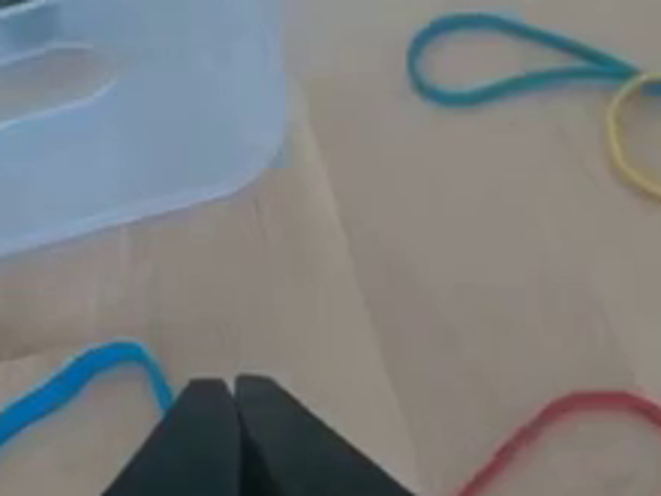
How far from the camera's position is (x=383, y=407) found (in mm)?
211

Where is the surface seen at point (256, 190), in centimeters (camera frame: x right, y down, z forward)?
(-1.9, -1.4, 24.5)

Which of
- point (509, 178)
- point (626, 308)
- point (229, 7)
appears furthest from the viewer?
point (509, 178)

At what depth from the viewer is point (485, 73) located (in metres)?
0.257

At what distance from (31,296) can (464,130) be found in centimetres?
11.3

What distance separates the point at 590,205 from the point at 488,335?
1.56 inches

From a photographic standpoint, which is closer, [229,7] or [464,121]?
[229,7]

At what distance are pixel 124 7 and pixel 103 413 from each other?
9.1cm

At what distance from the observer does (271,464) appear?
83mm

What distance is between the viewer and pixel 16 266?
239 mm

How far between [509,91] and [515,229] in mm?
40

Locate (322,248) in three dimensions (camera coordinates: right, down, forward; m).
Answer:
(-0.003, 0.000, 0.234)

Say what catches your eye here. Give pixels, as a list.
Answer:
- blue band [37, 434]

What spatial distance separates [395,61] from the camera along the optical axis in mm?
262

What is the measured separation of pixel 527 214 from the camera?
0.233m

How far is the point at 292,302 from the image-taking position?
0.744 feet

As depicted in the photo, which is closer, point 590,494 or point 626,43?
point 590,494

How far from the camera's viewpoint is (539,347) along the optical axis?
21.6 cm
